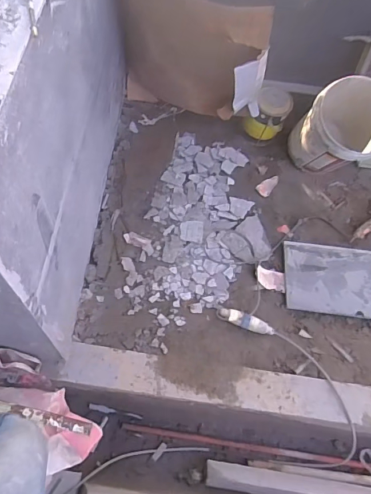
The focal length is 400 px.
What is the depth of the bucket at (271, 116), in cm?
171.8
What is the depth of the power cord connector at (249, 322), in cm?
143.7
